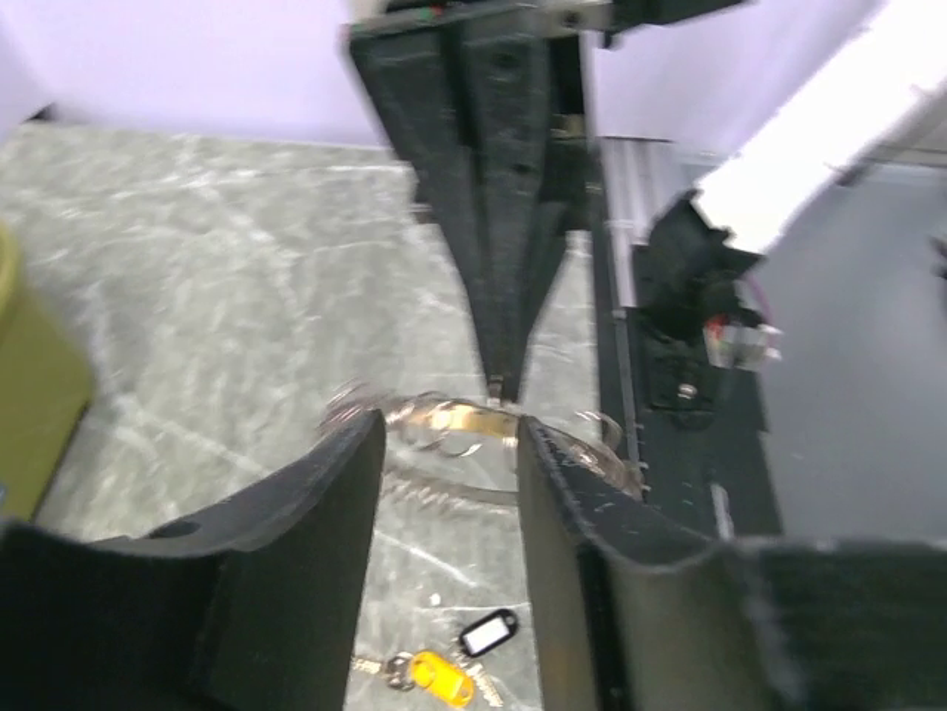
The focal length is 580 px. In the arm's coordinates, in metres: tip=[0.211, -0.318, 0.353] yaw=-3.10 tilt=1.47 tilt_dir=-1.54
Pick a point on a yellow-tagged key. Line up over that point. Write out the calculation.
Yellow-tagged key: pixel (435, 674)
Going straight down, the gripper lands at: (453, 636)
Error right in the picture: about -0.012 m
Error up in the picture: about -0.027 m
Picture right, in the arm's axes = (cos(yaw), sin(yaw)) = (cos(-3.10), sin(-3.10)) = (-0.999, -0.042)
Picture up, in the arm's axes = (-sin(yaw), cos(yaw)) = (0.042, -0.999)
Move = error right * picture right + error up * picture up = -0.012 * (-0.999, -0.042) + (-0.027) * (0.042, -0.999) = (0.011, 0.027) m
Target = tip + move = (0.211, -0.318) + (0.011, 0.027) = (0.222, -0.291) m
Length of the move = sqrt(0.011^2 + 0.027^2) = 0.029 m
Lined up before the move (within 0.02 m)? 0.029 >= 0.02, so no
